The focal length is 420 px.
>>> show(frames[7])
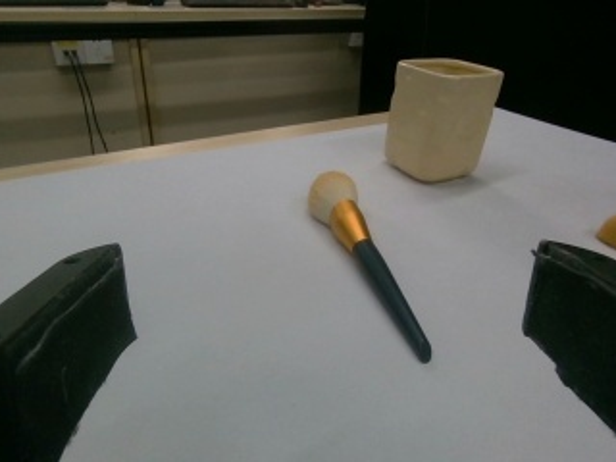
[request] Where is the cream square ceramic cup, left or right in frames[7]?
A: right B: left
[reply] A
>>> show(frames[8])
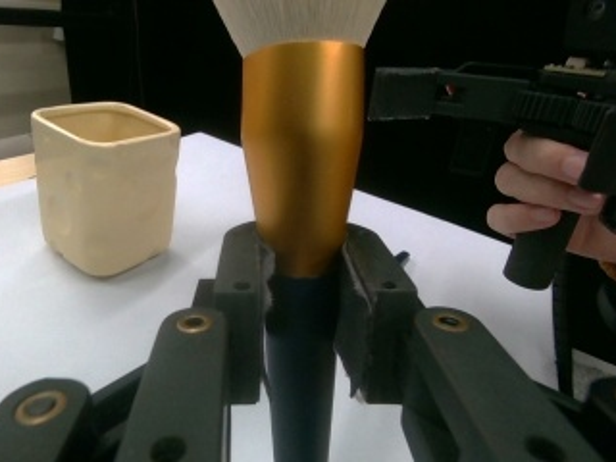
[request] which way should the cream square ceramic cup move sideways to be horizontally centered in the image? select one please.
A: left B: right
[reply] B
